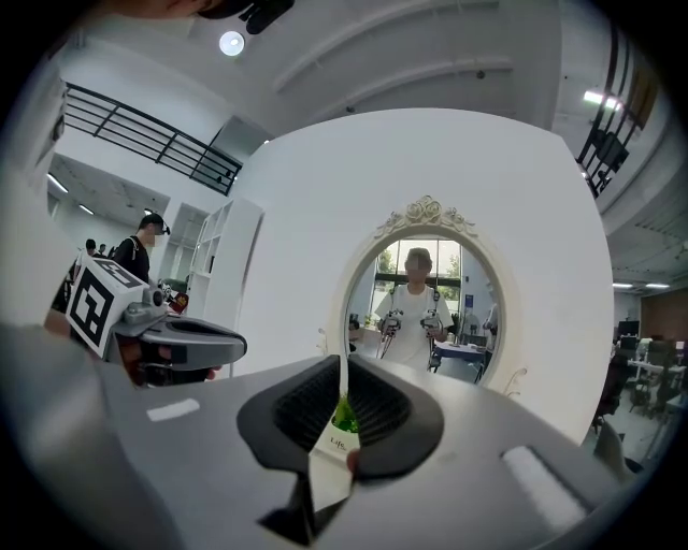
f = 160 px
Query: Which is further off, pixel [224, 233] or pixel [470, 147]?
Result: pixel [224, 233]
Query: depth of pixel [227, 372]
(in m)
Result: 1.001 meters
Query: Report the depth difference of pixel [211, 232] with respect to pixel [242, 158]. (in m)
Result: -1.723 meters
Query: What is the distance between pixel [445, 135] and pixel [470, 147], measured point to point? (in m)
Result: 0.131 meters
